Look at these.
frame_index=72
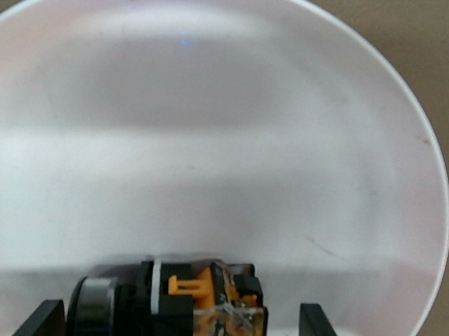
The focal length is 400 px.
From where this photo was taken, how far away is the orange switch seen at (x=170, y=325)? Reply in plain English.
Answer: The depth is 131 millimetres.
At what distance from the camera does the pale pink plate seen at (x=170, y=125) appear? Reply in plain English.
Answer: Maybe 135 millimetres.
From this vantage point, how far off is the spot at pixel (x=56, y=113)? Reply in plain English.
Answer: It's 130 millimetres away.
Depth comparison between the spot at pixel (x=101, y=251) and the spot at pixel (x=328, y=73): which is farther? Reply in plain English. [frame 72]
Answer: The spot at pixel (x=101, y=251) is farther.
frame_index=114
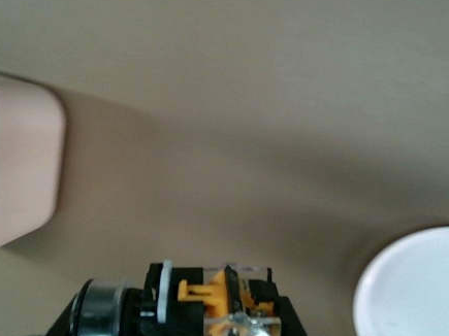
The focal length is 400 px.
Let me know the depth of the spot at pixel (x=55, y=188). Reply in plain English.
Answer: It's roughly 517 millimetres from the lens.
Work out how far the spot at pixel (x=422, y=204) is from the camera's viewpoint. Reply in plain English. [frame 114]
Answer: About 391 millimetres from the camera.
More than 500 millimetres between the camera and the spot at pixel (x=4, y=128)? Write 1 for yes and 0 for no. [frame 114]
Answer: 0
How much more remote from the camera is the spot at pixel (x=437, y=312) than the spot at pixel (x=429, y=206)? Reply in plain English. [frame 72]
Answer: The spot at pixel (x=437, y=312) is 36 millimetres farther back.
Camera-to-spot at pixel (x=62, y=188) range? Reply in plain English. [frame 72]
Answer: Maybe 140 millimetres.
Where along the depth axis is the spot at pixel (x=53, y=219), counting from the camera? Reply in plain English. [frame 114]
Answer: Roughly 542 millimetres.
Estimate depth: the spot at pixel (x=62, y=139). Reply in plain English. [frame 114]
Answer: That's 511 millimetres.
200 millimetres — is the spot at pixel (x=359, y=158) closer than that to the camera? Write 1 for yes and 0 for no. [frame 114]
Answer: 0
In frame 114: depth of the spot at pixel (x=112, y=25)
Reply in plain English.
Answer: 472 millimetres or so.
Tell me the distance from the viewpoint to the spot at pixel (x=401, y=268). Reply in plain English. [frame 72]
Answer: Approximately 148 millimetres.
